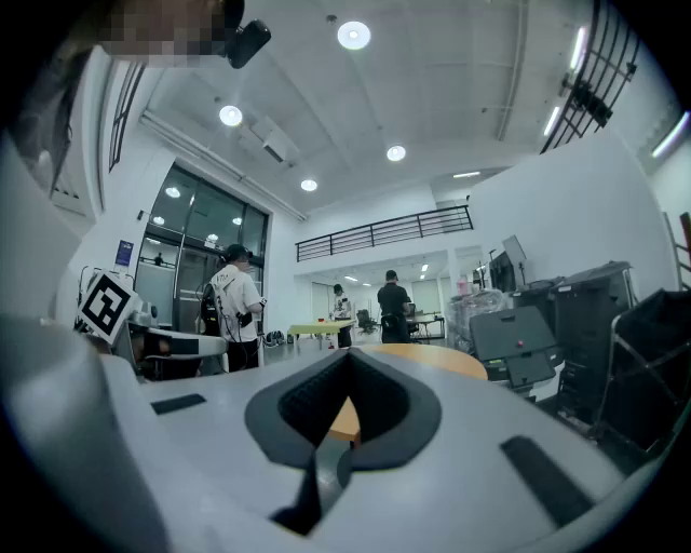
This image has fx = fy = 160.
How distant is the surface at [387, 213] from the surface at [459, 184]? 2.97 meters
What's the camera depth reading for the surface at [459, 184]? 4.75 meters
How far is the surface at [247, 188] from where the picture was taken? 4.67 meters
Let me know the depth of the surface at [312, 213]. 6.79 meters
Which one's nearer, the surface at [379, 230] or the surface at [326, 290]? the surface at [379, 230]
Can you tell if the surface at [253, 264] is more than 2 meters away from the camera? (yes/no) yes
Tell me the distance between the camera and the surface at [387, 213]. 5.16 meters
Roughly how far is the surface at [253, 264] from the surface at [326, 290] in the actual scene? 3.77 meters
